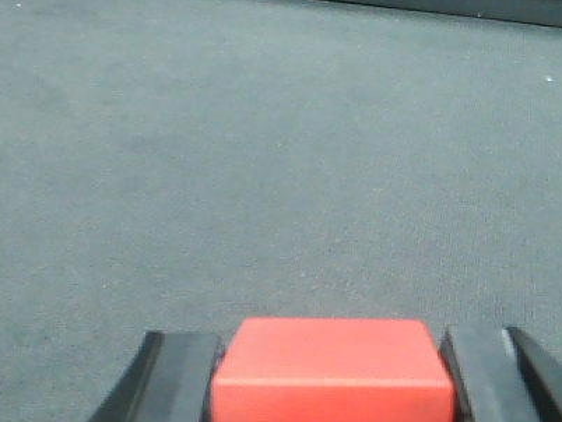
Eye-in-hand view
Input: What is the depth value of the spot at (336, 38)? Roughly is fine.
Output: 89 cm
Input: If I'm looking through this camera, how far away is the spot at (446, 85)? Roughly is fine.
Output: 78 cm
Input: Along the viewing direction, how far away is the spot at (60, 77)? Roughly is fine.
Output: 78 cm
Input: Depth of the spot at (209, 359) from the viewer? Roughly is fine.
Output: 10 cm
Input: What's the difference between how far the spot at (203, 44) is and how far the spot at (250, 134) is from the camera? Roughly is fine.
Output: 19 cm
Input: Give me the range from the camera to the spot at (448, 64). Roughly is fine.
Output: 82 cm
